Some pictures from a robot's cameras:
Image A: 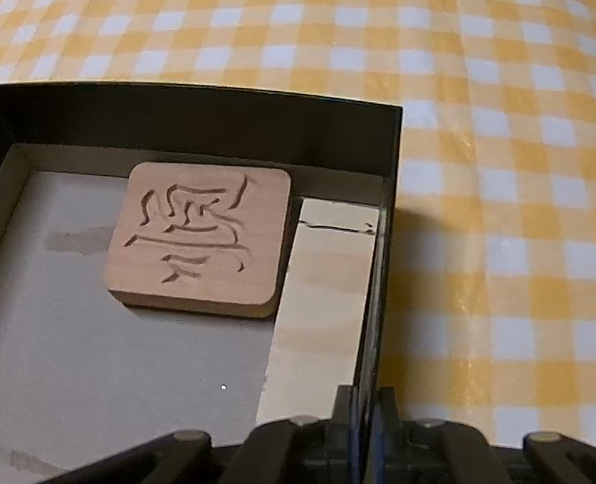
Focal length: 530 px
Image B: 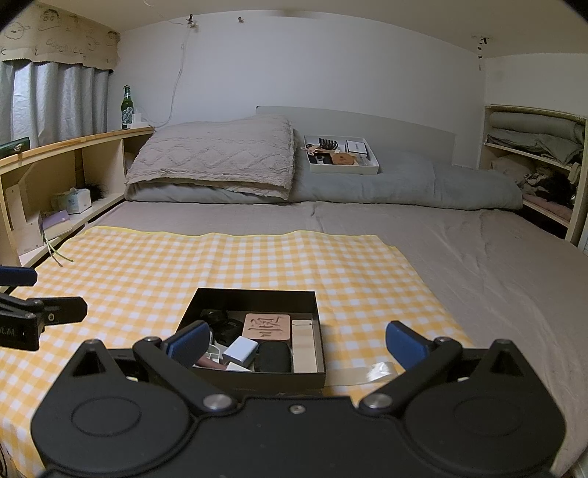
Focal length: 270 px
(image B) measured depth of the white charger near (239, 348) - 37.8 centimeters.
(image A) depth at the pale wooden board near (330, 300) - 20.7 centimeters.
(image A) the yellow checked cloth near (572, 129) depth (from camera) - 26.1 centimeters.
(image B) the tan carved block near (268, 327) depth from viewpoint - 43.0 centimeters.
